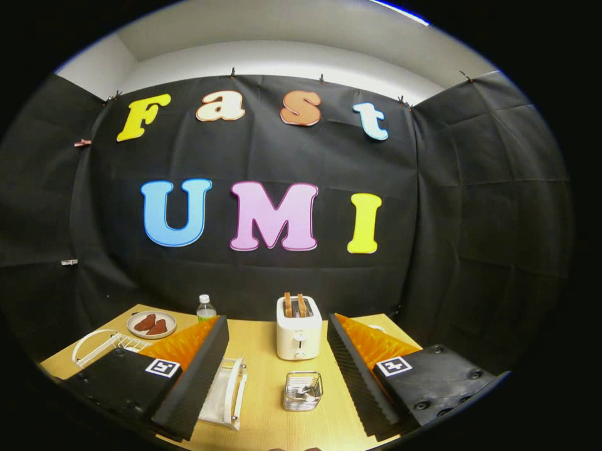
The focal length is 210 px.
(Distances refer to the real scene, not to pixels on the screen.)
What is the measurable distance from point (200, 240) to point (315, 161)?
610 millimetres

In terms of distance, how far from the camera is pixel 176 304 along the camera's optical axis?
2.310 ft

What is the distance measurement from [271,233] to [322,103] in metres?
0.805

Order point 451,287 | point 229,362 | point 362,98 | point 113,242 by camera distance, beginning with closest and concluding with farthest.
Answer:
point 229,362 → point 113,242 → point 451,287 → point 362,98

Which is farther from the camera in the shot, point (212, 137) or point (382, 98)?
point (382, 98)

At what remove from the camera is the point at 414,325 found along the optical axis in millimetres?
892

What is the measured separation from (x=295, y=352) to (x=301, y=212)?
0.582 meters

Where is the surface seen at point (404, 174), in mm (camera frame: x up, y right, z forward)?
(319, 566, 984)

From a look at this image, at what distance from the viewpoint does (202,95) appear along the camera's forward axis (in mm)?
735

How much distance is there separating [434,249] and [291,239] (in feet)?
2.466

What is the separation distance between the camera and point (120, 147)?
24.79 inches

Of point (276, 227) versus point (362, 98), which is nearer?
point (276, 227)

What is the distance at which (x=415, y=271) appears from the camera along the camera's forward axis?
982 millimetres

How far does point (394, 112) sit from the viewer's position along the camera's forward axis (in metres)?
1.007

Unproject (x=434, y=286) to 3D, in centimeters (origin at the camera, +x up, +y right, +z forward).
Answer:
(-35.0, 70.9, 86.2)

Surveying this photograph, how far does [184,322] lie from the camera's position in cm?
61.3

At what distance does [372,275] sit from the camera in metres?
0.925

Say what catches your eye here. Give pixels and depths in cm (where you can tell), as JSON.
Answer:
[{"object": "bottle", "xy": [205, 307], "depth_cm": 49.4}, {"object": "white wire dish rack", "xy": [110, 344]}, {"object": "small wire basket", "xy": [302, 390]}, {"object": "wooden table", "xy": [264, 351], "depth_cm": 51.8}, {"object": "white toaster", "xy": [298, 327], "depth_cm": 46.2}]
